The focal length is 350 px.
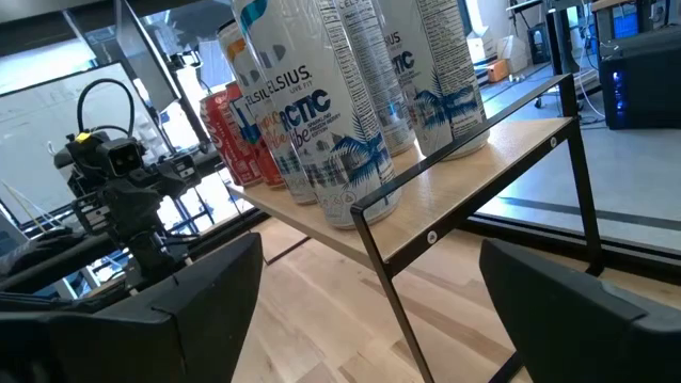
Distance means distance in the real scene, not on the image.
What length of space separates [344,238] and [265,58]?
125 mm

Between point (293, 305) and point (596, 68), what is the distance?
3.886 metres

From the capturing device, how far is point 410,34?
0.271 m

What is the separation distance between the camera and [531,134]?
0.288 metres

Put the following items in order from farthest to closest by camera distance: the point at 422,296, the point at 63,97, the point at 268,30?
the point at 63,97 → the point at 422,296 → the point at 268,30

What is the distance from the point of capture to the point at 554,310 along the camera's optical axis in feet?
0.251

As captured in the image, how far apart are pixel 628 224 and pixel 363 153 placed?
1866 millimetres

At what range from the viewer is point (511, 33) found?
193.87 inches

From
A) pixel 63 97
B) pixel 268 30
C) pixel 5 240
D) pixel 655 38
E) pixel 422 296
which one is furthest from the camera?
pixel 63 97

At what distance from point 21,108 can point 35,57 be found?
576 mm

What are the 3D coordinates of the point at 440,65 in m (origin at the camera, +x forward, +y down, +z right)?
(0.277, -0.102, 0.081)

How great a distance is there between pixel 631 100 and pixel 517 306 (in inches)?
118.72

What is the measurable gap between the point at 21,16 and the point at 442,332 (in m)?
4.342

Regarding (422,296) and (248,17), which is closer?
(248,17)

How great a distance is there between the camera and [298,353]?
354 mm

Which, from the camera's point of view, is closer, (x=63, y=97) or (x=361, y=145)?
(x=361, y=145)

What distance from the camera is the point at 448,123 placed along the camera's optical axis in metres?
0.290

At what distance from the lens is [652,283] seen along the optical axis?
27.6 cm

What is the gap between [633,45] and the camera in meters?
2.239

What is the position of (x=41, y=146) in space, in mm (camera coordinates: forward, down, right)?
(2945, -380, -2541)

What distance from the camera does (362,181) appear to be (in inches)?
9.20

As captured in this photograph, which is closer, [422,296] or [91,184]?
[422,296]

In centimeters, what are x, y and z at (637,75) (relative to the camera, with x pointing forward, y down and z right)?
(222.6, -76.6, 195.5)
